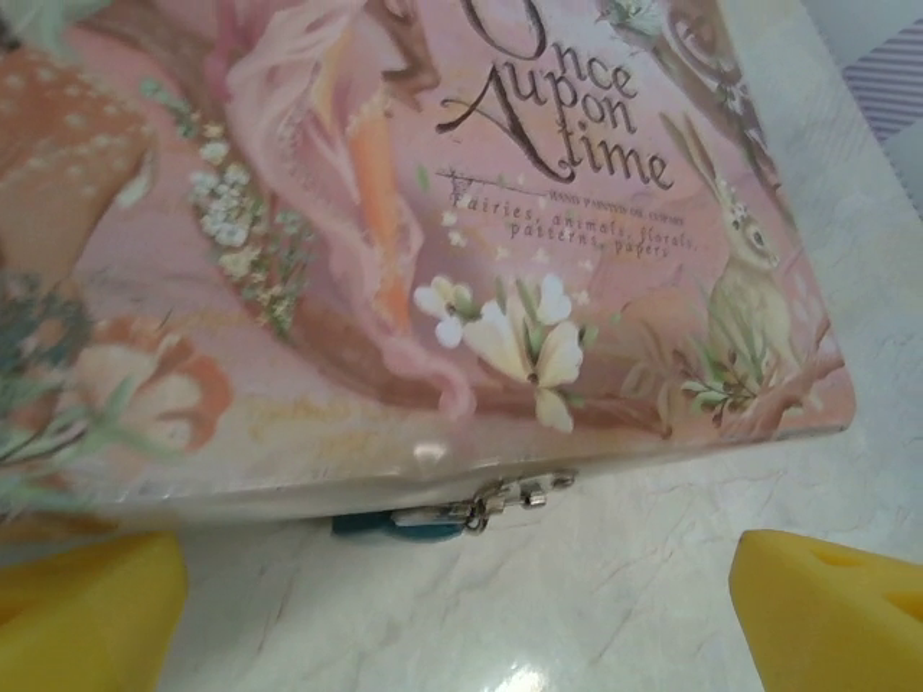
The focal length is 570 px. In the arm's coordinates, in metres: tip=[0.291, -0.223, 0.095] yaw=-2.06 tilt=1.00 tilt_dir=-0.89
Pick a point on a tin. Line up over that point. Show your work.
Tin: pixel (433, 216)
Where the gripper would land: (309, 579)
Error right in the image ~ -0.012 m (as if seen from straight overhead; perspective puts the point's pixel right of the landing spot)
Error up in the image ~ 0.058 m
Image right, in the arm's axes = (cos(yaw), sin(yaw)) = (cos(-2.06), sin(-2.06)) = (-0.470, -0.883)
Image up, in the arm's axes = (-sin(yaw), cos(yaw)) = (0.883, -0.470)
Move = error right * image right + error up * image up = -0.012 * (-0.470, -0.883) + 0.058 * (0.883, -0.470) = (0.057, -0.017) m
Target = tip + move = (0.291, -0.223) + (0.057, -0.017) = (0.348, -0.240) m
Length of the move = sqrt(0.057**2 + (-0.017)**2) = 0.059 m
Already lined up (within 0.02 m)? 0.059 >= 0.02, so no
